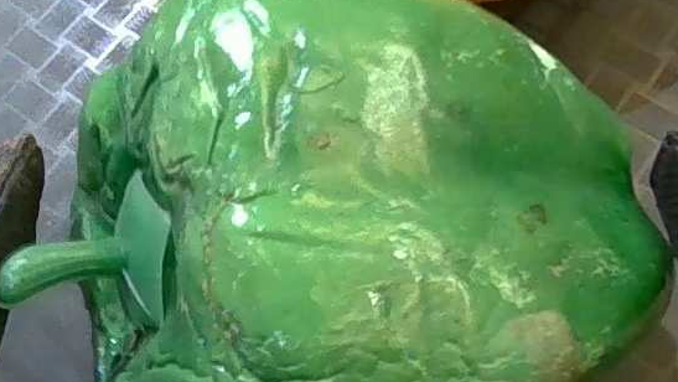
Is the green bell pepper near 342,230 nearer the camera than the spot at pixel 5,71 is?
yes
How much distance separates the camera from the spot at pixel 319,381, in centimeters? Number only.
7.8
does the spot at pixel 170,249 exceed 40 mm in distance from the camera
yes
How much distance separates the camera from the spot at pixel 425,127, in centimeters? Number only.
9.1
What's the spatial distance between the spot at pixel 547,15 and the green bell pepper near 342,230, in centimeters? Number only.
12.1
